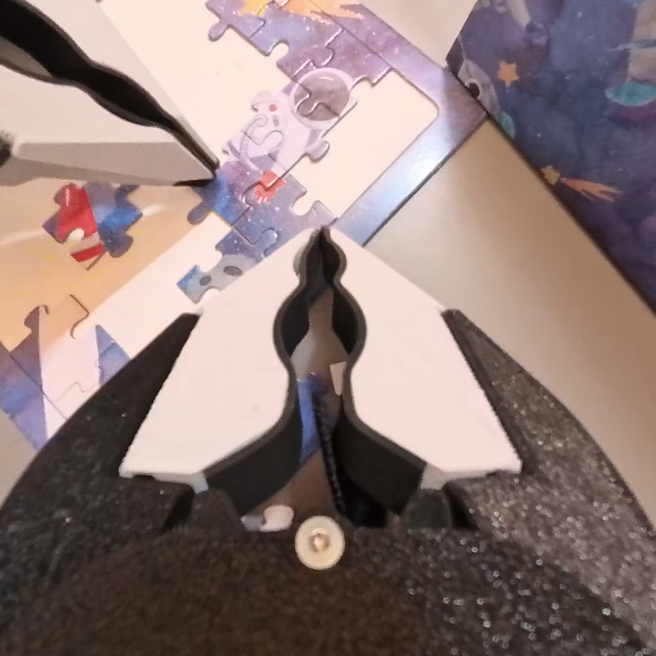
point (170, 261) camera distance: 16.1 cm
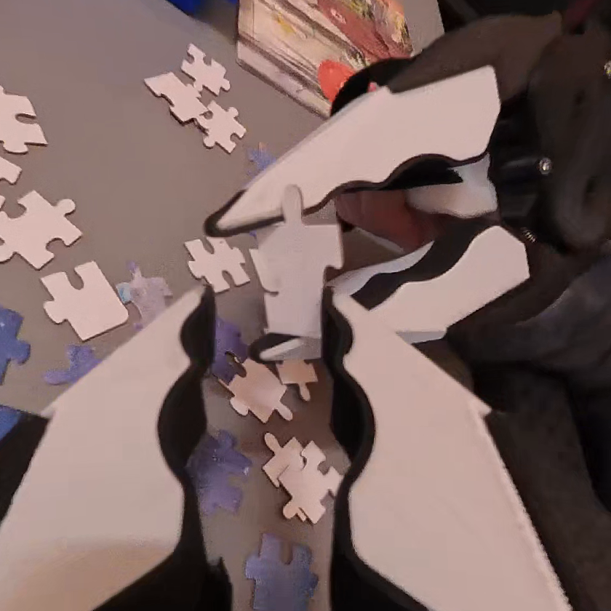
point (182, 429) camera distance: 9.6 cm
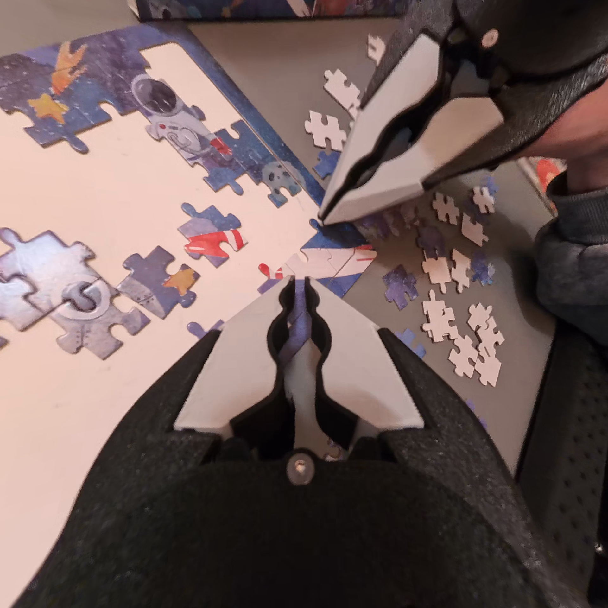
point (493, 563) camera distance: 4.0 cm
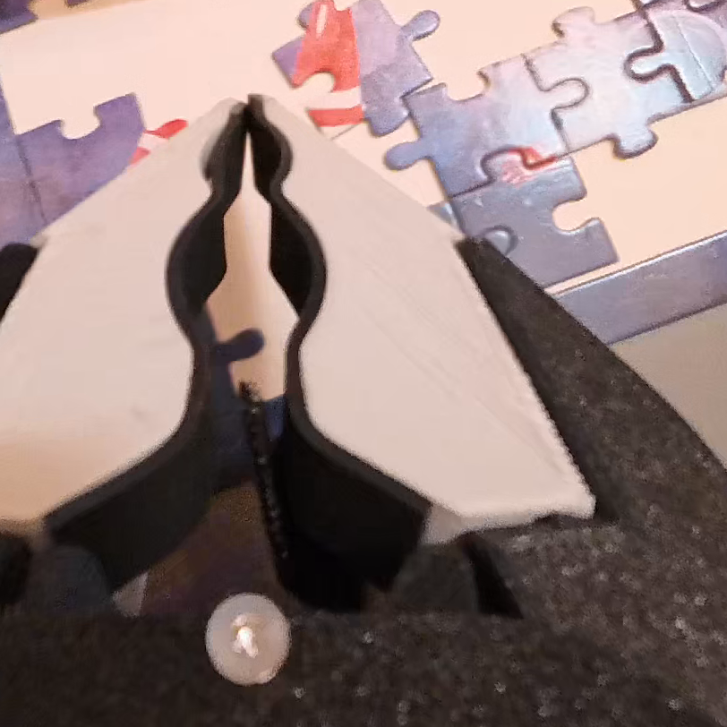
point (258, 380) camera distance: 17.2 cm
